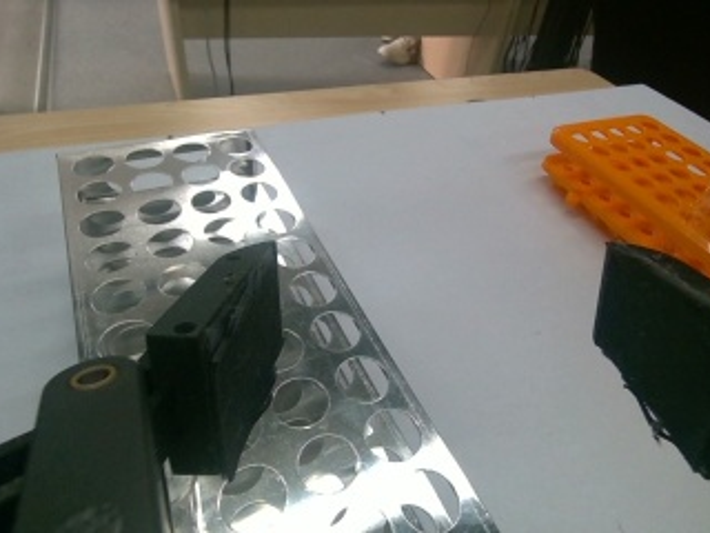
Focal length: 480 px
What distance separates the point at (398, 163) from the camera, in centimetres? About 41.6 centimetres.
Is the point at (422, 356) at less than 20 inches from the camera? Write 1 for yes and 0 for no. 1
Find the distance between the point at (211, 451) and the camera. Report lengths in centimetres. The depth is 7.4 centimetres.
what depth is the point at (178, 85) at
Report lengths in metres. The point at (178, 85) sits about 1.612 metres away.
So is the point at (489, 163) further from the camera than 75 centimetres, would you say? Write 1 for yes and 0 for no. 0
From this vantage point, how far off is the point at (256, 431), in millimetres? It's roughly 155 millimetres from the lens.
